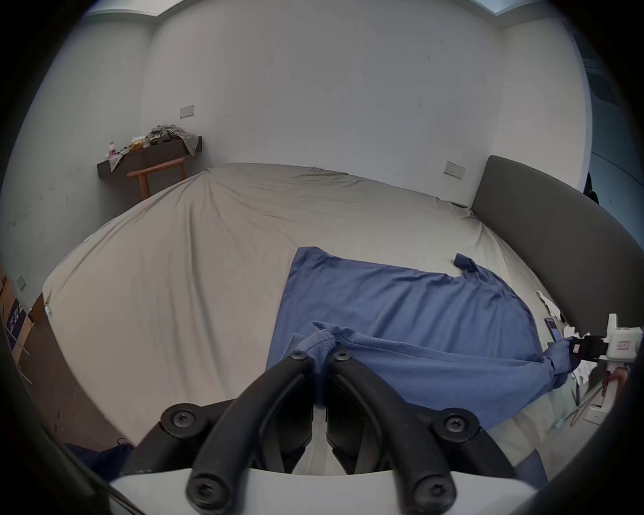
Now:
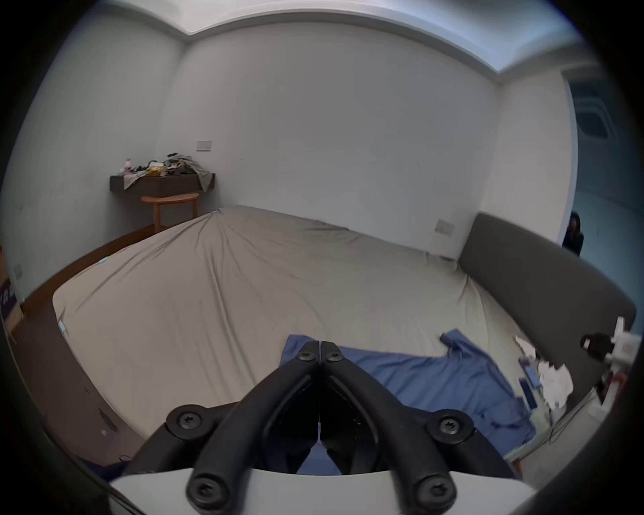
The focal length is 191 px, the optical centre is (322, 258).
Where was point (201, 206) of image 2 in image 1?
[189, 169]
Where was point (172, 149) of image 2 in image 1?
[156, 124]
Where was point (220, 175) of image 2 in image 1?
[207, 137]
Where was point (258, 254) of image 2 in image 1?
[242, 201]
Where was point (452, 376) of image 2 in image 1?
[478, 332]
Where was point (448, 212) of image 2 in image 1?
[457, 154]
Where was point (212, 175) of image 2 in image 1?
[199, 138]
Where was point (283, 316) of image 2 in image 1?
[261, 259]
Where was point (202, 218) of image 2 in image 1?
[189, 179]
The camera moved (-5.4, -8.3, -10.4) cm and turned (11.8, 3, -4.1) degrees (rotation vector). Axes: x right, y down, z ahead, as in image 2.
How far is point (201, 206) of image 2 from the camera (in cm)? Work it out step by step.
In image 1: (189, 169)
Lens distortion: too large to triangulate
Depth ~ 155.0 cm
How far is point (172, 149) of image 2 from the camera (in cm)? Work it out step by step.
In image 1: (156, 124)
Lens distortion: too large to triangulate
Depth ~ 134.0 cm
